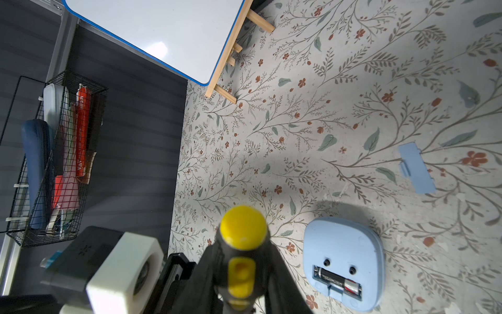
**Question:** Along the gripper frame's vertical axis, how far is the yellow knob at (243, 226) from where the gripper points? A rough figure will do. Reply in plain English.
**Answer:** Go 3 cm up.

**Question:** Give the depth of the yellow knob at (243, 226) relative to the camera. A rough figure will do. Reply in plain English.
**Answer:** The camera is 7 cm from the yellow knob at (243, 226).

